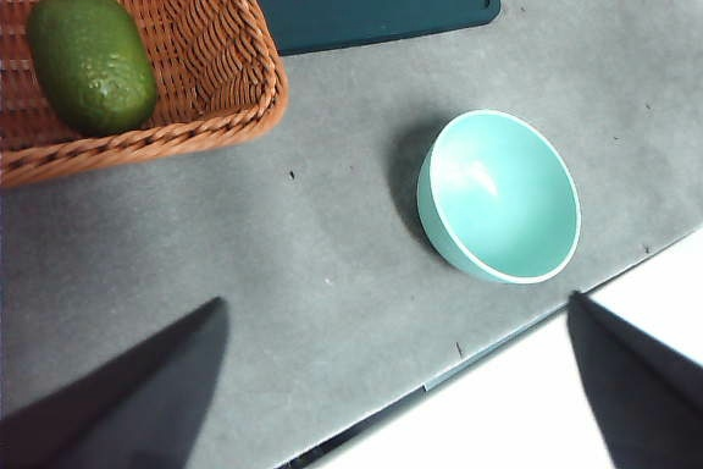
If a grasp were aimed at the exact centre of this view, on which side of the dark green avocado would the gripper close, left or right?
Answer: right
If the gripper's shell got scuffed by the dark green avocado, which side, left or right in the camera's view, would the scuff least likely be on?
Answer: right
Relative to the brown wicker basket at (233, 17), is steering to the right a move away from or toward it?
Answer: away from
